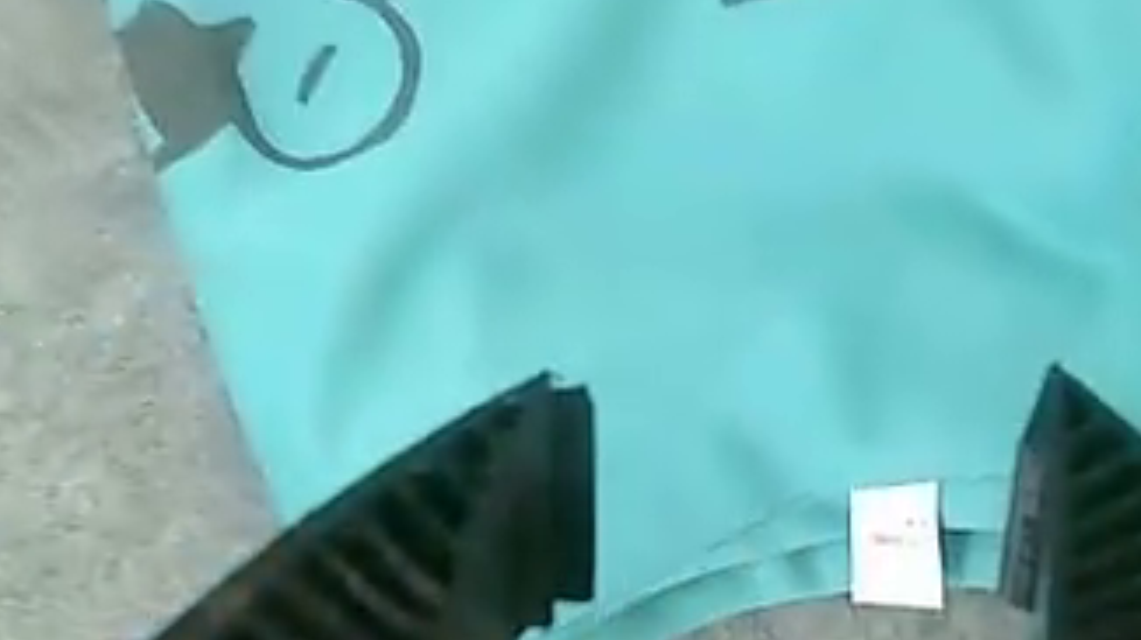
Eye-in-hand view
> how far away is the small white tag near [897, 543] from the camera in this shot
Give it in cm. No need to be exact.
~23 cm
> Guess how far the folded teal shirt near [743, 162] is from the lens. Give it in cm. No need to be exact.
~23 cm
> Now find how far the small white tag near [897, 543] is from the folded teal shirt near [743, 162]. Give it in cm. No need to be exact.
~6 cm
